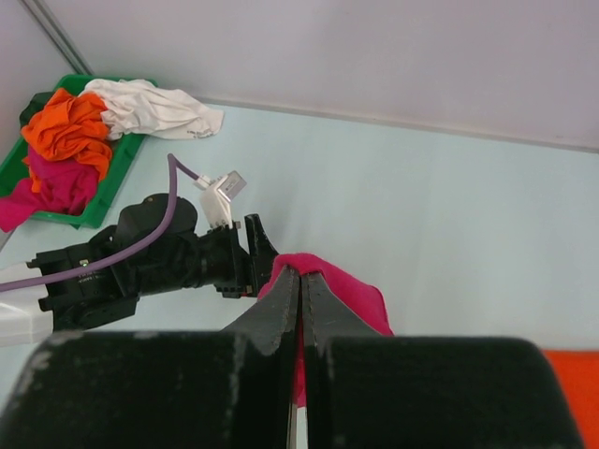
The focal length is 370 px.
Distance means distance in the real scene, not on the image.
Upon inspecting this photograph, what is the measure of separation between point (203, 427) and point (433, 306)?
614 millimetres

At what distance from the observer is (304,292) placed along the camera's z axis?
4.22 inches

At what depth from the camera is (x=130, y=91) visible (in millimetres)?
745

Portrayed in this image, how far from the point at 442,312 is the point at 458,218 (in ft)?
0.591

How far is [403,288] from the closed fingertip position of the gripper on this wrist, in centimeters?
49.8

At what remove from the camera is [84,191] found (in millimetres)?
673

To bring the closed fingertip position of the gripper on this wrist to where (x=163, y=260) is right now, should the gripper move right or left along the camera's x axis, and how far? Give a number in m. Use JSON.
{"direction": "left", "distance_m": 0.144}

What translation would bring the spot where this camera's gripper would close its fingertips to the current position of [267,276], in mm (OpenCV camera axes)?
(-43, 44, 299)

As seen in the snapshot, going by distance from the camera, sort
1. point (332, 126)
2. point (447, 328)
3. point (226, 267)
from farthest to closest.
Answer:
point (332, 126), point (447, 328), point (226, 267)

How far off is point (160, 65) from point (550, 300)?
2.956 feet

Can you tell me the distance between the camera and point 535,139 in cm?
72.5

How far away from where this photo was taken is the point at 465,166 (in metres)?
0.713

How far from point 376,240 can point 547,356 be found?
0.306m

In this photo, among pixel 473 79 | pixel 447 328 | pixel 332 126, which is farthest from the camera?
pixel 332 126

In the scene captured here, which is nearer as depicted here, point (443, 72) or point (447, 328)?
point (447, 328)

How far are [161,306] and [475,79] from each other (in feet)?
2.256

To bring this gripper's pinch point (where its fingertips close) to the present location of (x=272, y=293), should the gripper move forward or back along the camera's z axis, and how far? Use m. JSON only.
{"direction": "back", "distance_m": 0.045}

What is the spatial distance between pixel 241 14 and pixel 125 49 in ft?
1.047

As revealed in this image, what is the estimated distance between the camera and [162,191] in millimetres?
753

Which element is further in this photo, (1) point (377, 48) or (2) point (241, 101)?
(2) point (241, 101)

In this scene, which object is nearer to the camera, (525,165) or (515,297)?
(515,297)

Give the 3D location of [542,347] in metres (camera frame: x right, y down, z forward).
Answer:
(0.362, 0.183, 0.548)

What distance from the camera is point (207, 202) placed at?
1.541 feet

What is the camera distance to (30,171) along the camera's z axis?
2.329 ft

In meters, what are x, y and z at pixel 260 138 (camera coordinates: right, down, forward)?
(-0.093, -0.191, 0.792)

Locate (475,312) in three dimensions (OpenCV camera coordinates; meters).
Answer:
(0.275, 0.137, 0.582)

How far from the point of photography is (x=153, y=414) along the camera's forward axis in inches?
1.19
